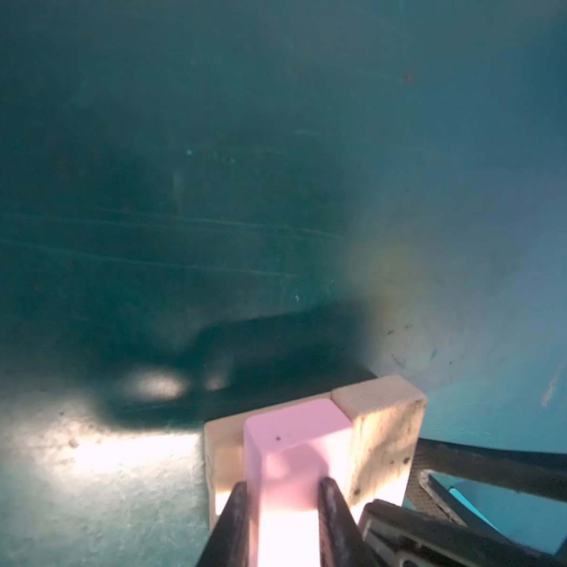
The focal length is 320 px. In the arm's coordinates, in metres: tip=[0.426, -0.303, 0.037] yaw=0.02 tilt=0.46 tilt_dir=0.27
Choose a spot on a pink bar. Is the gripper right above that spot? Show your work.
Pink bar: at (297, 440)
Going straight down, the gripper lands at: (281, 491)
Error right in the picture ≈ 0.003 m
Error up in the picture ≈ 0.019 m
Picture right, in the arm's axes = (cos(yaw), sin(yaw)) = (cos(0.02), sin(0.02)) = (1.000, 0.020)
Picture up, in the arm's axes = (-sin(yaw), cos(yaw)) = (-0.020, 1.000)
Move = error right · picture right + error up · picture up = 0.003 · (1.000, 0.020) + 0.019 · (-0.020, 1.000) = (0.003, 0.019) m
Target = tip + move = (0.426, -0.303) + (0.003, 0.019) = (0.429, -0.284) m
Distance to move = √(0.003² + 0.019²) = 0.019 m
Lined up (within 0.02 m)? 0.019 < 0.02, so yes
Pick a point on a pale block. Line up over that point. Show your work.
Pale block: at (382, 404)
Going straight down, the gripper lands at: (281, 491)
Error right in the picture ≈ 0.034 m
Error up in the picture ≈ 0.019 m
Picture right, in the arm's axes = (cos(yaw), sin(yaw)) = (cos(0.02), sin(0.02)) = (1.000, 0.020)
Picture up, in the arm's axes = (-sin(yaw), cos(yaw)) = (-0.020, 1.000)
Move = error right · picture right + error up · picture up = 0.034 · (1.000, 0.020) + 0.019 · (-0.020, 1.000) = (0.034, 0.020) m
Target = tip + move = (0.426, -0.303) + (0.034, 0.020) = (0.460, -0.283) m
Distance to move = √(0.034² + 0.020²) = 0.039 m
Already lined up (within 0.02 m)? 0.039 ≥ 0.02, so no
